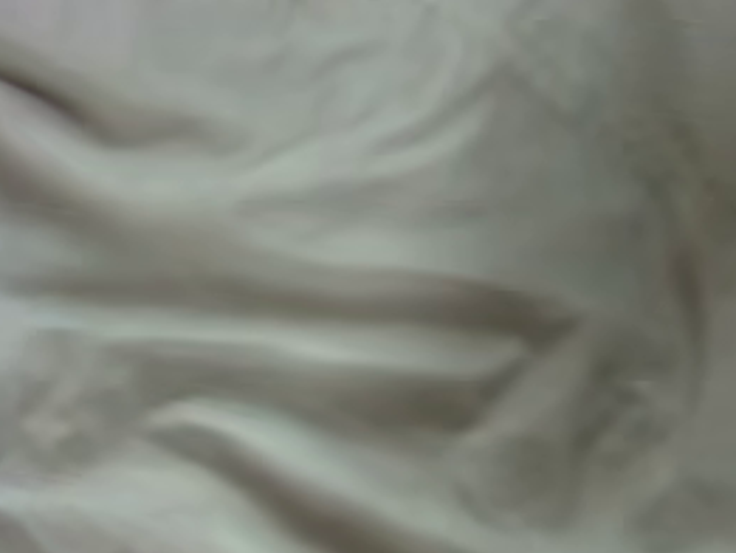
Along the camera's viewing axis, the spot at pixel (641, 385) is 0.256 m out.
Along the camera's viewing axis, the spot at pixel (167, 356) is 0.301 m out.
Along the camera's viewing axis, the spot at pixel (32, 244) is 0.306 m out.
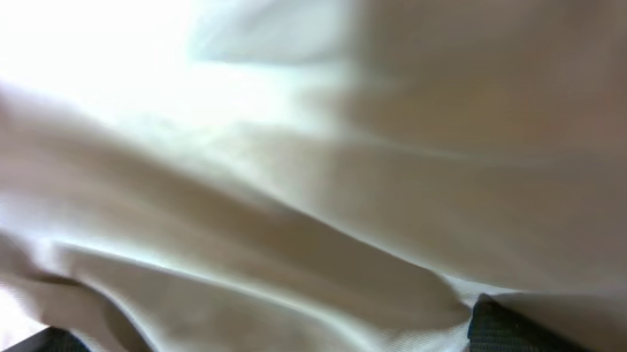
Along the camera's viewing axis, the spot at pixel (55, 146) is 0.096 m out.
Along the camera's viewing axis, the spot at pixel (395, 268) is 0.097 m out.
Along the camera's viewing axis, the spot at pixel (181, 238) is 0.097 m out.
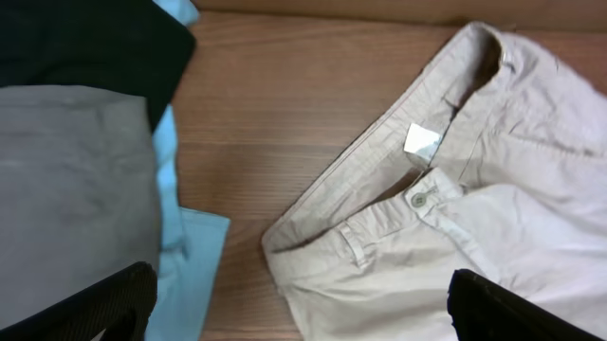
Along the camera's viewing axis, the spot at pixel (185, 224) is 0.351 m out.
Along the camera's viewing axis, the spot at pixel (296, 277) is 0.335 m out.
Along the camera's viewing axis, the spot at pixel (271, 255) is 0.346 m out.
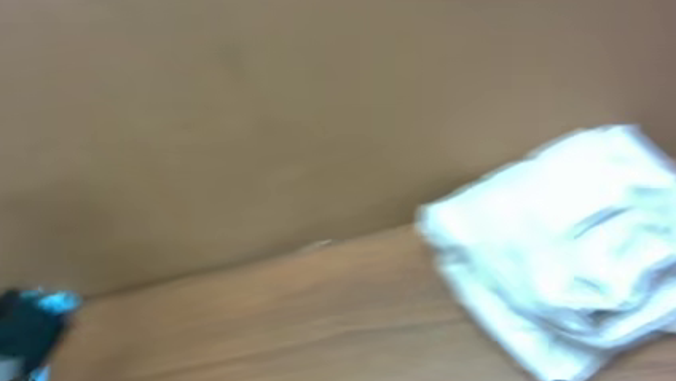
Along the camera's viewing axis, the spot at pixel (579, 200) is 0.632 m out.
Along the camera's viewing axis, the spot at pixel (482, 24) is 0.587 m out.
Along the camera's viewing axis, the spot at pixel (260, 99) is 0.619 m out.
